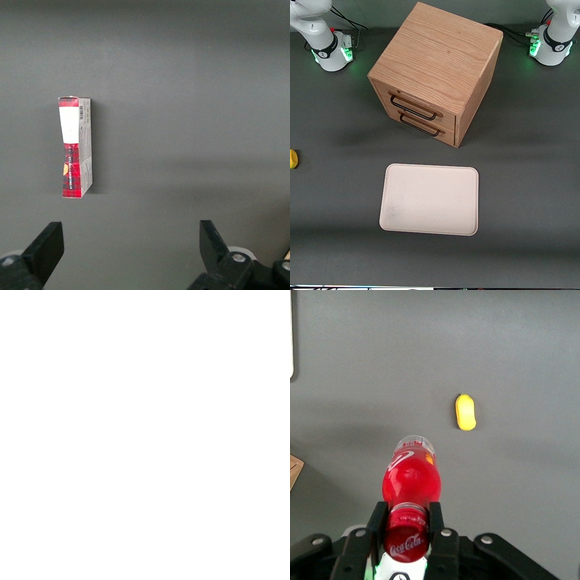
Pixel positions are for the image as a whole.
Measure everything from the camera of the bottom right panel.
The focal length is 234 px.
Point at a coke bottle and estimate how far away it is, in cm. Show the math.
Location: (412, 479)
Edge pixels: (383, 499), (438, 499)
Size in pixels = 438 - 383 = 55 px
Actual size ≈ 4.0 cm
Depth = focal length * actual size / size in pixels = 234 * 4.0 / 55 = 17.0 cm
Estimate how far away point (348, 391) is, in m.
0.553
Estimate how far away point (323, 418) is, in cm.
58.0
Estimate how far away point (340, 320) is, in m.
0.500
